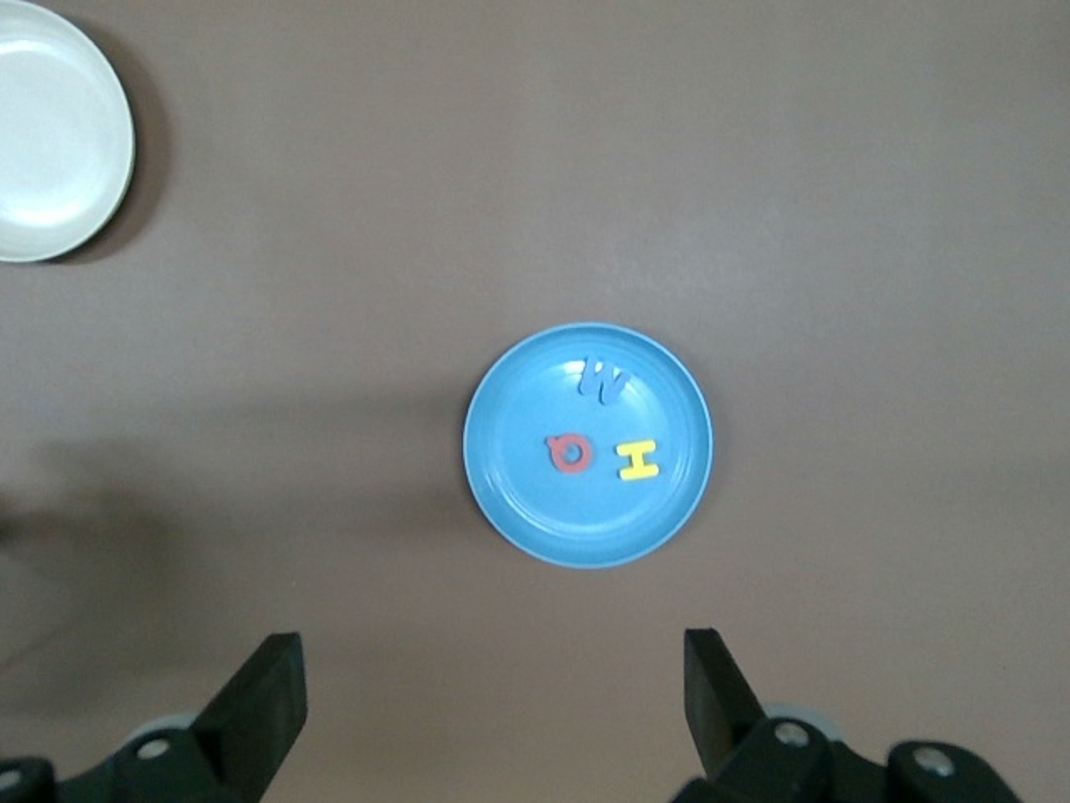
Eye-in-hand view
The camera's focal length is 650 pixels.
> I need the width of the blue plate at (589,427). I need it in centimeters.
19.7 centimetres
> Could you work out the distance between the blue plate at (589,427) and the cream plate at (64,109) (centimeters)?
49.8 centimetres
